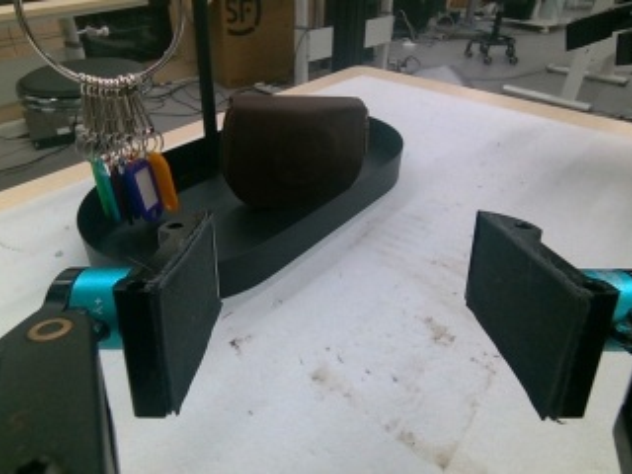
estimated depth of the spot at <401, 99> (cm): 57.7
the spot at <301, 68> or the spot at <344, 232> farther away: spot at <301, 68>
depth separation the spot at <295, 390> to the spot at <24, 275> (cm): 6.4
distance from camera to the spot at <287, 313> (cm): 25.8
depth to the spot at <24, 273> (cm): 28.1
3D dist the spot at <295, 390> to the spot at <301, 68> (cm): 227.8
